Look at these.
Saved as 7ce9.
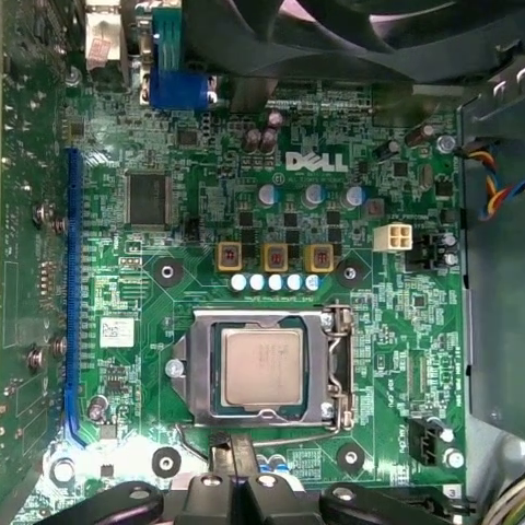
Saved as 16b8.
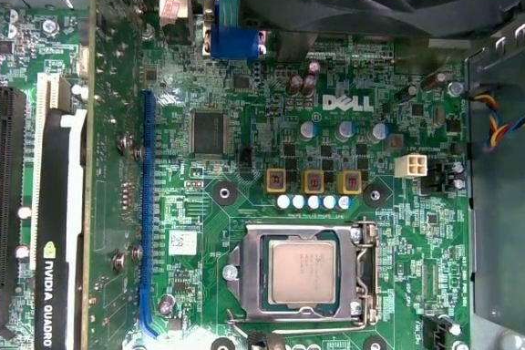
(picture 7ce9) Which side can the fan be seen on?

right

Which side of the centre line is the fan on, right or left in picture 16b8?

right

